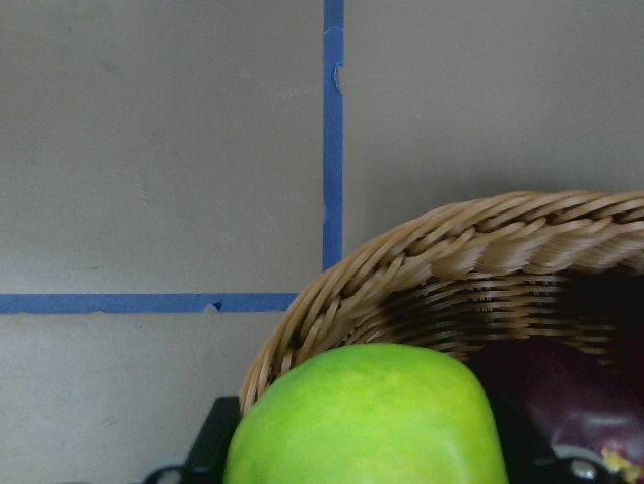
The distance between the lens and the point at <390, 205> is 24.0 cm.
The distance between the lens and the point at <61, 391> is 23.4 cm.
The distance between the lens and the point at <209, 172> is 23.1 cm.
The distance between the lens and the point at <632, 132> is 24.7 cm.
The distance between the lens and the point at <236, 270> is 23.6 cm.
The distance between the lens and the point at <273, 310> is 23.9 cm.
